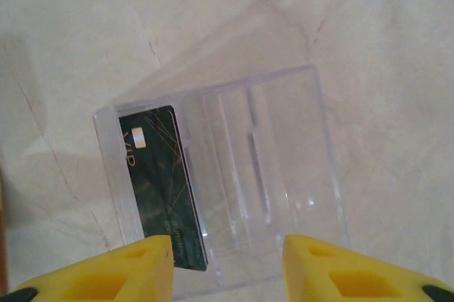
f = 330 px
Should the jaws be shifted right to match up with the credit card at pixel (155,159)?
no
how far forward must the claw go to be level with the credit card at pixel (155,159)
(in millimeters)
About 78 mm, forward only.
